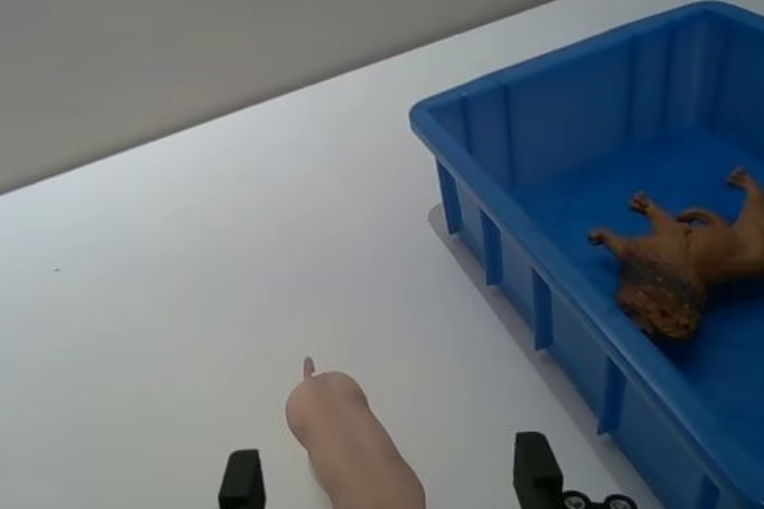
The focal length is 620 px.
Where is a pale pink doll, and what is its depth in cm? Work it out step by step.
Pixel: (364, 475)
Edge pixels: (329, 499), (399, 453)
Span in the image = √((399 − 329)² + (499 − 453)²) = 84 px
Physical span ≈ 2.4 cm
Depth = focal length × physical span / span in the image = 620 × 2.4 / 84 = 17.7 cm
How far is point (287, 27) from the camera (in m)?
0.492
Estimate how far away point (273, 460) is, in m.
0.254
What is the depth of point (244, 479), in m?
0.170
